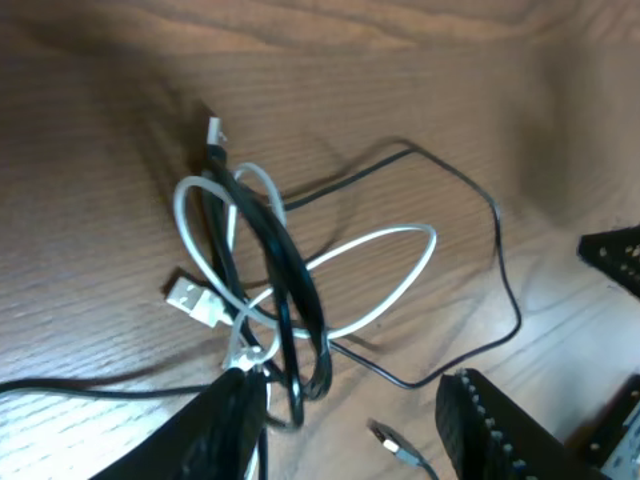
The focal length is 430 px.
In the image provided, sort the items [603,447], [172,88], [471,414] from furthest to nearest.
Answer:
[603,447] → [172,88] → [471,414]

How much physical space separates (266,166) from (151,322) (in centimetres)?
9.0

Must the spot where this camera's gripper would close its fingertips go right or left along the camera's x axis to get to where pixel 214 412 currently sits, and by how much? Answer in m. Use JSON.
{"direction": "left", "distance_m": 0.023}

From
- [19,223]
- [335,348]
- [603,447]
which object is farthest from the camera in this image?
[603,447]

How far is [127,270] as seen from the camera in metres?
0.185

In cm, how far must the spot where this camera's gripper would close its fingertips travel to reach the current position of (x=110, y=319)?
12.6

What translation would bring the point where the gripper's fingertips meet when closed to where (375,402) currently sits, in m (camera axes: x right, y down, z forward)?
(0.027, 0.065, 0.166)

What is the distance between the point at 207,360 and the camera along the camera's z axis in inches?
8.05

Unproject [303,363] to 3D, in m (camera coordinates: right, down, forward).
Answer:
(-0.008, 0.066, 0.232)

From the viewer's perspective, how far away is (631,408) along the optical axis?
1.463ft

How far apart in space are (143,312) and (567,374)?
1.273 feet

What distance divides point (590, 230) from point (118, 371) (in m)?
0.433

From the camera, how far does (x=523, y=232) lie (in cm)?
35.0

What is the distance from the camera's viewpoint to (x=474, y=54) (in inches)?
12.30

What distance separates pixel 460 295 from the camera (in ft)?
1.003

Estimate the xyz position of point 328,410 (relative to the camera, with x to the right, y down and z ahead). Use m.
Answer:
(0.005, 0.095, 0.242)

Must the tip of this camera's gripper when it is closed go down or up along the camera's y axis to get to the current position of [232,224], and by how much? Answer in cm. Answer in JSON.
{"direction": "up", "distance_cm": 4.1}

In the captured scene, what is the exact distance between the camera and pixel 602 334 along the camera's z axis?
0.437 m

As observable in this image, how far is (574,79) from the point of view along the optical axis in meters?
0.398

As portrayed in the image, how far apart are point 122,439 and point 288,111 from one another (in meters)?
0.168

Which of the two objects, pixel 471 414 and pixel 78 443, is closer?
pixel 471 414

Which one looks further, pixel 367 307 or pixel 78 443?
pixel 367 307

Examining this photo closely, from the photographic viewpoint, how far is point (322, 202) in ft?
0.783

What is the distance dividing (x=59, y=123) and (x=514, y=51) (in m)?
0.328

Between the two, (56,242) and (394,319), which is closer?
(56,242)

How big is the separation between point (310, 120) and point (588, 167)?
33.1cm

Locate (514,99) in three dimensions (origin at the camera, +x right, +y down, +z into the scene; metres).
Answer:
(0.159, -0.115, 0.342)
